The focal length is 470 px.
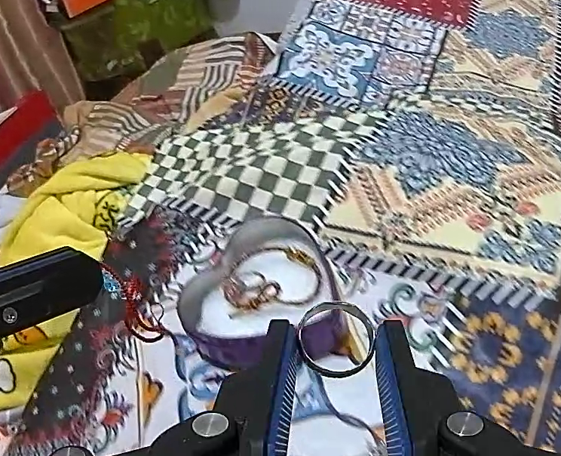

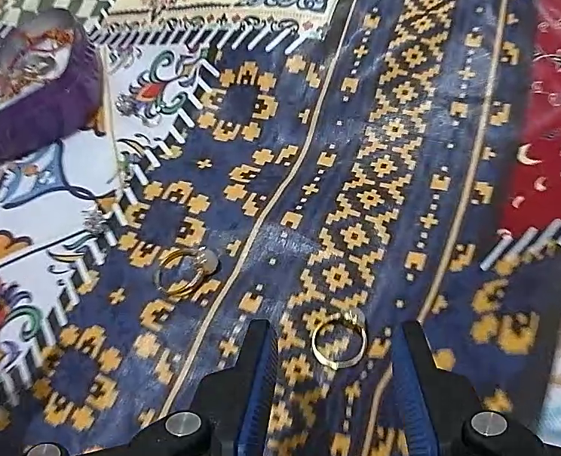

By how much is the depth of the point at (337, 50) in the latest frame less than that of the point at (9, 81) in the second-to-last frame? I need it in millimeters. 1378
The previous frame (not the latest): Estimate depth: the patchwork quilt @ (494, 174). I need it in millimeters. 306
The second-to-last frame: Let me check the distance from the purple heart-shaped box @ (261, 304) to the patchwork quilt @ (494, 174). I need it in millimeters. 186
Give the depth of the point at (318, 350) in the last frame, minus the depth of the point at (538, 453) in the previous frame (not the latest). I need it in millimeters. 89
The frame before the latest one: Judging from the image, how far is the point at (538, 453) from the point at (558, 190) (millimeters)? 281
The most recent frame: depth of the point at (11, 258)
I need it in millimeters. 197
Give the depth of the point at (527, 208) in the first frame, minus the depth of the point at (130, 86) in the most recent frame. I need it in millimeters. 40
